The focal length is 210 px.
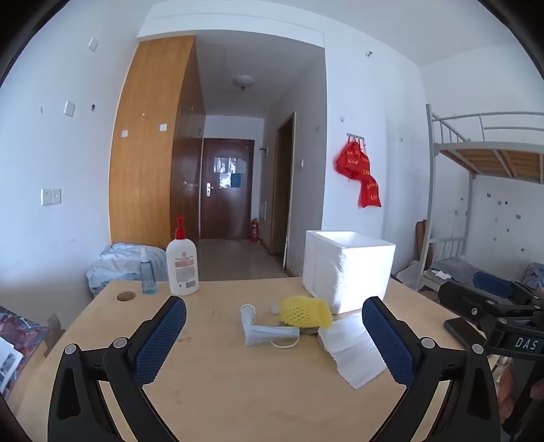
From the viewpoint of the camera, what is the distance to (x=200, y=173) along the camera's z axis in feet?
12.36

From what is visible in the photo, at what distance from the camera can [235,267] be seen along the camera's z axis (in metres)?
2.75

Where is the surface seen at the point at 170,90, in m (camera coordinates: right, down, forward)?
(-0.860, -1.212, 1.271)

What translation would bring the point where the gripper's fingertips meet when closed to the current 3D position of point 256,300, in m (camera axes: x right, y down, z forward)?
(-0.041, 0.122, 0.367)

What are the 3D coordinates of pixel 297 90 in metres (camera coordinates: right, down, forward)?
(0.299, -1.802, 2.117)

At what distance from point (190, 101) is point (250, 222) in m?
2.74

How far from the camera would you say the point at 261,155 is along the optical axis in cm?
395.8

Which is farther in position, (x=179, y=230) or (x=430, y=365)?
(x=179, y=230)

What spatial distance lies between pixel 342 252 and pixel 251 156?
394.5 centimetres

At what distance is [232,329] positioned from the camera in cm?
37.8

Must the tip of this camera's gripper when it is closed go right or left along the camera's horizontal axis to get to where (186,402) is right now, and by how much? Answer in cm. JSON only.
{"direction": "left", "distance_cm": 11.5}

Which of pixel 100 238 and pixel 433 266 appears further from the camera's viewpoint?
pixel 433 266

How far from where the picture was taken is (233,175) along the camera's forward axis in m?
3.95

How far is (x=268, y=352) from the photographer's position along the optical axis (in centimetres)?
31.9

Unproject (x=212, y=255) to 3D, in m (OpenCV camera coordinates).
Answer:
(-0.948, 0.294, 3.148)

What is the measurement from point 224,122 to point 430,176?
12.313 feet

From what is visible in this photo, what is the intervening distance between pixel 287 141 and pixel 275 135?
40.9 centimetres

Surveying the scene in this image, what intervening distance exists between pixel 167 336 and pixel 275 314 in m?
0.39

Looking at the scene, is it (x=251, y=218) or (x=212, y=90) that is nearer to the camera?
(x=212, y=90)

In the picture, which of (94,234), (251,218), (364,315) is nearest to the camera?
(364,315)

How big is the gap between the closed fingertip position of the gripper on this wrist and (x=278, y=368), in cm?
23.0

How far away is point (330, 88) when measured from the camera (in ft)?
4.93

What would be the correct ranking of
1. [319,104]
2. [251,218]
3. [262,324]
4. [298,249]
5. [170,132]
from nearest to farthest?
[262,324]
[170,132]
[319,104]
[298,249]
[251,218]

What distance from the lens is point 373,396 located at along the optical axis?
0.21 m

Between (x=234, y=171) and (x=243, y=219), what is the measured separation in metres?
0.98

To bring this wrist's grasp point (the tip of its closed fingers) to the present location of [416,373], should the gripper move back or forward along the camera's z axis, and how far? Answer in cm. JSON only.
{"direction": "back", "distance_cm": 7.8}

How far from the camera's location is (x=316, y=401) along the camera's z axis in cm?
21.5
